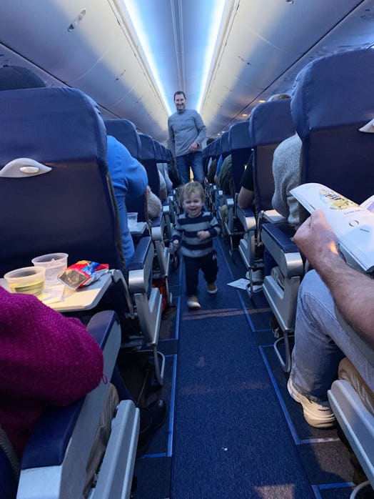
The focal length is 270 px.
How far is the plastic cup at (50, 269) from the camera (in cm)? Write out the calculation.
Edges: (31, 262), (68, 262)
Real span ≈ 15.1 cm
Span in the image = 68 − 31 = 37 px
Depth = focal length × real span ÷ span in the image = 270 × 15.1 ÷ 37 = 110.2 cm
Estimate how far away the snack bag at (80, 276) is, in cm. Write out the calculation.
Edges: (64, 285), (107, 264)
Real span ≈ 18.3 cm
Span in the image = √((107 − 64)² + (285 − 264)²) = 48 px
Depth = focal length × real span ÷ span in the image = 270 × 18.3 ÷ 48 = 102.9 cm
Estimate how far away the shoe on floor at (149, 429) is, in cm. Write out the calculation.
Edges: (161, 399), (138, 455)
Real span ≈ 33.1 cm
Span in the image = √((161 − 138)² + (455 − 399)²) = 61 px
Depth = focal length × real span ÷ span in the image = 270 × 33.1 ÷ 61 = 146.5 cm
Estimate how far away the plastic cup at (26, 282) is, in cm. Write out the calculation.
Edges: (3, 278), (45, 278)
Real span ≈ 14.6 cm
Span in the image = 45 − 3 = 42 px
Depth = focal length × real span ÷ span in the image = 270 × 14.6 ÷ 42 = 93.9 cm
